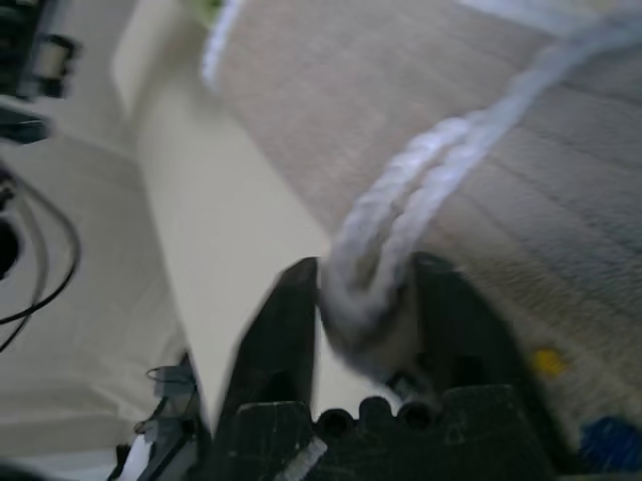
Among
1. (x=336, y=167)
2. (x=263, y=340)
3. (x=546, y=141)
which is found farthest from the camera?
(x=336, y=167)

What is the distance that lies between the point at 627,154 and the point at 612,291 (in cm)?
4.0

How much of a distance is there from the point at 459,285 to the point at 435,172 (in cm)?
5.5

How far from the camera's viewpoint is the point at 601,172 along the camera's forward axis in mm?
114

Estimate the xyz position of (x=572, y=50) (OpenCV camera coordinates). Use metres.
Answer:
(0.084, -0.062, 0.128)

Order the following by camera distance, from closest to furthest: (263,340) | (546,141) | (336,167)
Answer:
(263,340) → (546,141) → (336,167)

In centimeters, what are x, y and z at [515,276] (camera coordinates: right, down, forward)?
(6.2, 1.1, 12.2)

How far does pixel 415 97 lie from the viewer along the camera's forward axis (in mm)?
166

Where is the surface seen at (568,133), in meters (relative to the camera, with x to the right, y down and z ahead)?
(0.079, -0.033, 0.122)

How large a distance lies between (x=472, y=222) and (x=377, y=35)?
0.114 meters

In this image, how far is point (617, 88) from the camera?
117 mm

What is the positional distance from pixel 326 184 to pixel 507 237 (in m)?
0.089

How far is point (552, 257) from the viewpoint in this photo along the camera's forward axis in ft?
0.381

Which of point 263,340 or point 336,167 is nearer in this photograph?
point 263,340

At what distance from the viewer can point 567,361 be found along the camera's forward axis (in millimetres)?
107

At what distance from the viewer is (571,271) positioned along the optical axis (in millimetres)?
112

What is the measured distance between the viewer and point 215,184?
261 millimetres

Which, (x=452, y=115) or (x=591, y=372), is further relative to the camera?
(x=452, y=115)

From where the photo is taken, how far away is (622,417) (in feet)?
0.319

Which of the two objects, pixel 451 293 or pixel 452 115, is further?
pixel 452 115

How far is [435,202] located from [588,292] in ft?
0.176

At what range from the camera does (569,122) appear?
0.403 feet

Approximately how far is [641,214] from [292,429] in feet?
0.352
